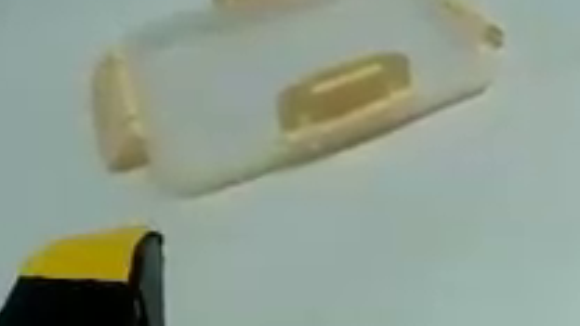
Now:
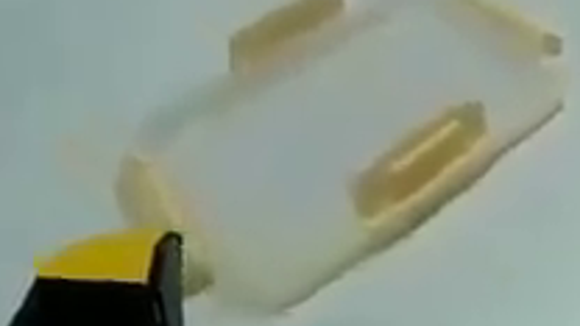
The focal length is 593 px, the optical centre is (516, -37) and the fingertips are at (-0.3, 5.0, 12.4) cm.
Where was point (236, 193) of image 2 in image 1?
[187, 98]
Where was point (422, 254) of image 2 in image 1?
[328, 175]
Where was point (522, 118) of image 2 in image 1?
[451, 88]
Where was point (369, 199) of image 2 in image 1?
[291, 113]
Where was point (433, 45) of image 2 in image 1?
[393, 18]
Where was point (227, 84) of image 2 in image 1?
[207, 18]
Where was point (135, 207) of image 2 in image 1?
[100, 97]
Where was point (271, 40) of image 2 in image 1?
out of view
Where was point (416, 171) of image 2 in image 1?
[336, 99]
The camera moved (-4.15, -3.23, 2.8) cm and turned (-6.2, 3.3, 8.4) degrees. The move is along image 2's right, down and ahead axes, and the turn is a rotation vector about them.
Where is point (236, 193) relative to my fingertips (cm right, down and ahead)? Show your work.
Match in image 1: (187, 98)
Lens distortion: large, but it mostly cancels out here
With the camera's turn undone = (187, 98) rotated by (6.2, -3.3, -8.4) degrees = (168, 85)
Disparity in y = 85 - 193 = -108 px
Pixels from centre = 85 - (-37) = 122 px
Depth = (focal length × move down - pixels from centre × move ahead) / disparity = (593 × (-3.23) - 122 × 2.8) / (-108) = (-1915.39 - 341.6) / (-108) = -2256.99 / (-108) = 20.9 cm
Right of the camera ≈ -11.4 cm
Down from the camera ≈ 9.4 cm
Offset = (right, down, depth) - fingertips = (-11.4, 9.4, 20.9) - (-0.3, 5.0, 12.4) = (-11.1, 4.4, 8.5) cm
If I closed now, would that point be between the fingertips? no
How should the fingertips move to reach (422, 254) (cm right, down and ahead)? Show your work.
Match in image 1: (328, 175)
Lens distortion: too large to triangulate
Estimated depth ≈ 19.2 cm
Right of the camera ≈ -3.4 cm
Down from the camera ≈ 10.4 cm
Offset = (right, down, depth) - fingertips = (-3.4, 10.4, 19.2) - (-0.3, 5.0, 12.4) = (-3.1, 5.4, 6.8) cm
If I closed now, would that point be between the fingertips? no
